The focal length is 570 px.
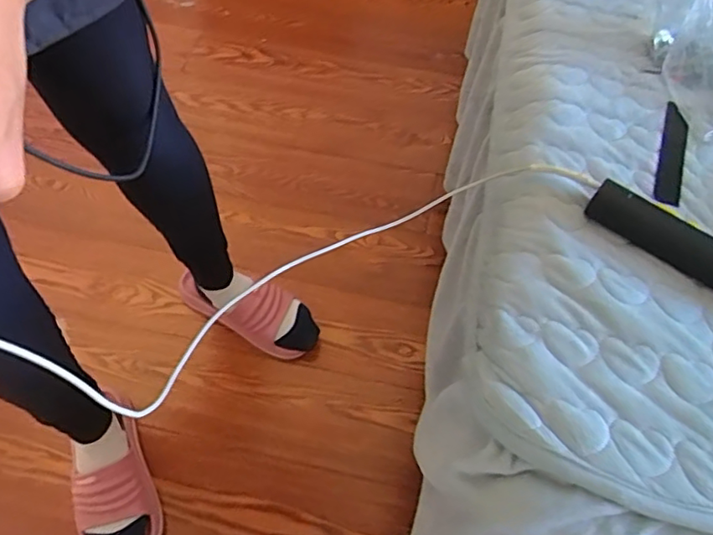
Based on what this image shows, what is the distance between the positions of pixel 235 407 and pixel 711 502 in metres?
0.648

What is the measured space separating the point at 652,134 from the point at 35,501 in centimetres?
89.0

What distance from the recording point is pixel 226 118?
114.8 centimetres

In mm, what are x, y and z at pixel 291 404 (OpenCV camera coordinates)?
(-100, 209, 872)

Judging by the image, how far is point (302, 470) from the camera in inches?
32.51

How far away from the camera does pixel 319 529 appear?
0.780 m

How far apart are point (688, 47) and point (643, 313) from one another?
1.138ft

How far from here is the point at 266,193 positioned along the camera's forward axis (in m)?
1.054

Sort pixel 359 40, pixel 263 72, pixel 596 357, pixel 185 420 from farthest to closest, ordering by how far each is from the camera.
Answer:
pixel 359 40
pixel 263 72
pixel 185 420
pixel 596 357

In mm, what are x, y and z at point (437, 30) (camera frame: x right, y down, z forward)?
(192, -559, 1343)

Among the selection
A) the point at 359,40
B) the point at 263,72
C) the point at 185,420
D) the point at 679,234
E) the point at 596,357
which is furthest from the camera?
the point at 359,40

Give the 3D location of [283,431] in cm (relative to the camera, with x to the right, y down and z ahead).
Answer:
(-10.9, 24.4, 85.1)

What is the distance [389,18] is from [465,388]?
1234mm

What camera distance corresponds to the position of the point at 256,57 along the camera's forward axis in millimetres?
1260

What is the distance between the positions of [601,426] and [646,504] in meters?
0.053

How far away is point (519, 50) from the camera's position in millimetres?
658

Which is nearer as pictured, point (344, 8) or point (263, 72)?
point (263, 72)

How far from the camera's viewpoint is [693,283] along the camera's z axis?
465 mm

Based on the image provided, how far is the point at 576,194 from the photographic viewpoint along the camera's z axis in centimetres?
50.3

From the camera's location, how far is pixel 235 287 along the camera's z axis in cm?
90.2

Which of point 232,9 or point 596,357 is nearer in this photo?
point 596,357

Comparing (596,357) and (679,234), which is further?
(679,234)

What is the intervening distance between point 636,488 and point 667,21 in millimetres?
523
